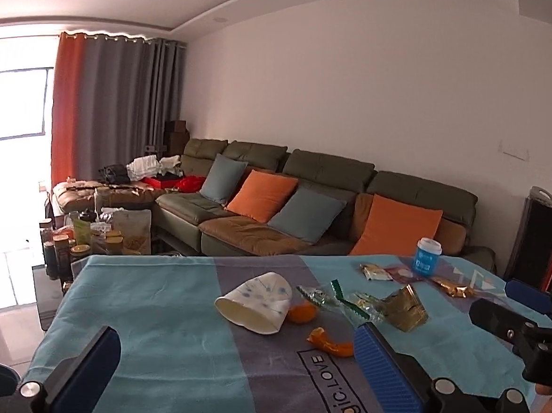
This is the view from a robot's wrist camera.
1. If the tipped paper cup were picked up and set down at the gold wrapper, which way would it have moved across the image: left or right?
Right
2. Would a 4.1cm gap between the fingers be wide enough for the tipped paper cup?
No
